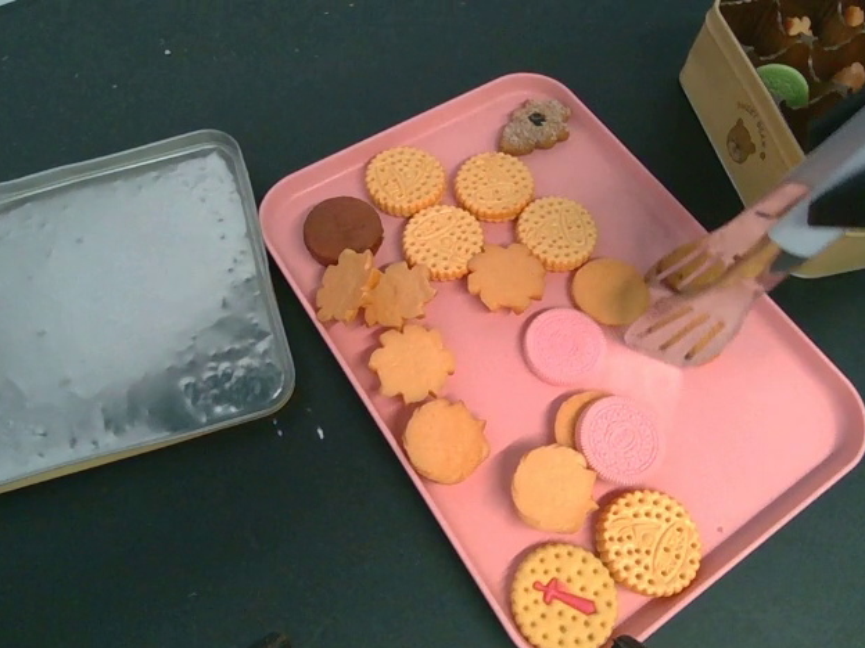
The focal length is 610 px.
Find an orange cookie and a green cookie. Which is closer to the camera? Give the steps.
Orange cookie: pixel (643, 529), depth ≈ 27.9 cm
Green cookie: pixel (782, 79), depth ≈ 36.2 cm
Depths: 27.9 < 36.2
Answer: orange cookie
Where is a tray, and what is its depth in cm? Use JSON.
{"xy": [51, 249], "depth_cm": 34.1}
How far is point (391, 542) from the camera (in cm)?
28.6
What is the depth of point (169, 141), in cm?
36.2
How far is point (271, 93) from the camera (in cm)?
40.0
